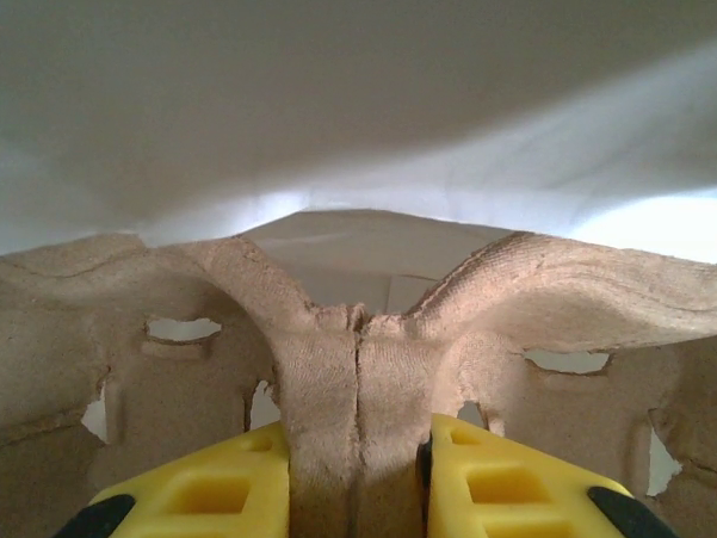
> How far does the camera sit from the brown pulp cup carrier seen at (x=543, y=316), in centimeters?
9.1 centimeters
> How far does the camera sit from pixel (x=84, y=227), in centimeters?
7.8 centimeters
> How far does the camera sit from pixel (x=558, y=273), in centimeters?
7.6 centimeters
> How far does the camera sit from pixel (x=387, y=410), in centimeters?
7.2 centimeters
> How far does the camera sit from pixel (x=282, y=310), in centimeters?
7.3 centimeters
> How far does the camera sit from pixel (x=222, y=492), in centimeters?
7.1 centimeters
